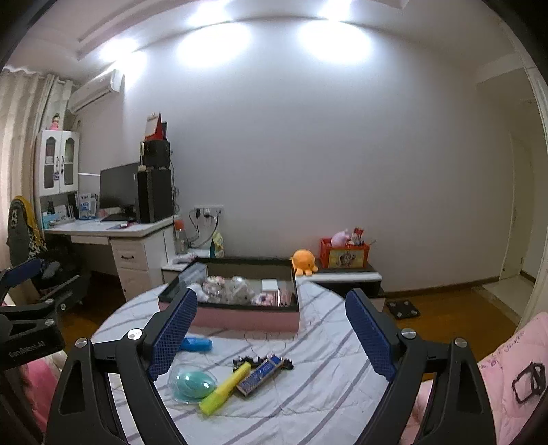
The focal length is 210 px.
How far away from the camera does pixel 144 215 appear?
124.8 cm

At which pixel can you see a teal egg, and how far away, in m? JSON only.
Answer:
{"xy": [192, 382], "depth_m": 0.214}

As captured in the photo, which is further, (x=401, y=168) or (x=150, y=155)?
(x=401, y=168)

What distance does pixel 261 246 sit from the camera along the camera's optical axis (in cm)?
159.7

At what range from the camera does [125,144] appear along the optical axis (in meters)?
1.471

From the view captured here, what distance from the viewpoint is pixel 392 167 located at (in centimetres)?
138.6

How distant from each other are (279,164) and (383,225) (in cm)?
93.6

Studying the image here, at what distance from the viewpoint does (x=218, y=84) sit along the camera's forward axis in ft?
4.322

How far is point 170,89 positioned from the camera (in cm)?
133.6

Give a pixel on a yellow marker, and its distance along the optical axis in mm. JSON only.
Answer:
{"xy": [224, 389], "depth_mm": 214}

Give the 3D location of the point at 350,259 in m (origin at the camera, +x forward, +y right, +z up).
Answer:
(1.357, 0.547, -0.172)

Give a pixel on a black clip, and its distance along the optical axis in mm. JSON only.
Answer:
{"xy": [240, 360], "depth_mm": 285}

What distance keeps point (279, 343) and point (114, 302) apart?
186.5cm

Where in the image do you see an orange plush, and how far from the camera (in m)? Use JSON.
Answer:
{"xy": [303, 262], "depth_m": 1.295}

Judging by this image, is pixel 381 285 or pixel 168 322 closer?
pixel 168 322

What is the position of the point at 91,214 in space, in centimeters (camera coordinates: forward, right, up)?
(158.1, -182.0, 20.3)

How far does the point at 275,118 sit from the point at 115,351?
158.6 cm

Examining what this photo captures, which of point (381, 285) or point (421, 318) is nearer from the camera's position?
point (421, 318)

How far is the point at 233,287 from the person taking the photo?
46.0 centimetres

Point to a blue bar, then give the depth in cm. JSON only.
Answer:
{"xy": [260, 375], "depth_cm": 24.5}

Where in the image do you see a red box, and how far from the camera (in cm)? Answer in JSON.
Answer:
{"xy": [344, 255], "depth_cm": 135.3}

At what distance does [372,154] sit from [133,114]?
6.832ft

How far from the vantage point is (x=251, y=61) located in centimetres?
125.5
